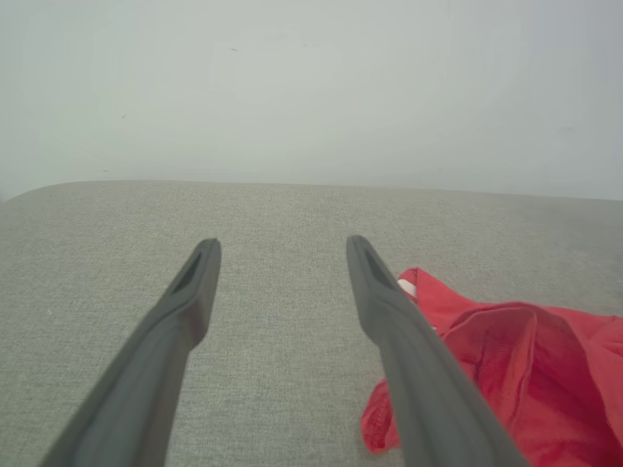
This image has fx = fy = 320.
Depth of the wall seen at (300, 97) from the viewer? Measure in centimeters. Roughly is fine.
about 56 centimeters

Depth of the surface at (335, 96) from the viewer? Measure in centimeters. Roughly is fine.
about 57 centimeters

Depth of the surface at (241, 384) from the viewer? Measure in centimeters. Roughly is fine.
about 20 centimeters

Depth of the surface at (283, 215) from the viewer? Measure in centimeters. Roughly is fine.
about 38 centimeters

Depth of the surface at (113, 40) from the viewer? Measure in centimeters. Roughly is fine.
about 50 centimeters

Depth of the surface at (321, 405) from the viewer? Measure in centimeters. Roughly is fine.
about 20 centimeters

